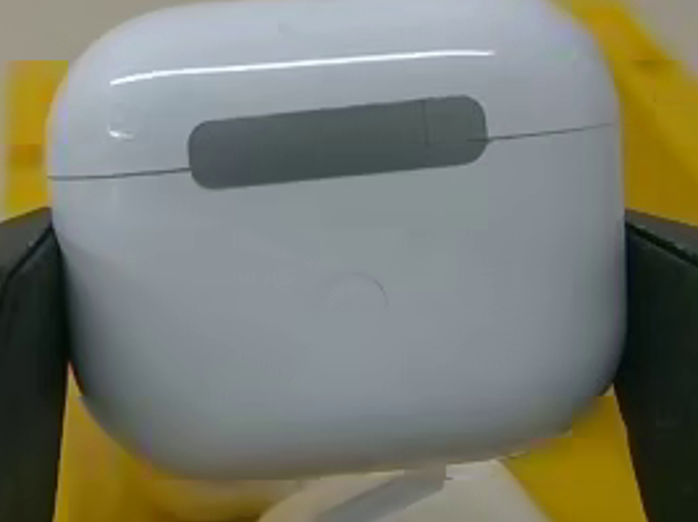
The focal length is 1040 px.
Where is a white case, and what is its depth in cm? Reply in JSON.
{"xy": [337, 205], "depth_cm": 8.6}
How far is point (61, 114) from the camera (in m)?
0.09
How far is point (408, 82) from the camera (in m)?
0.09
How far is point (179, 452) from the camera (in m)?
0.09
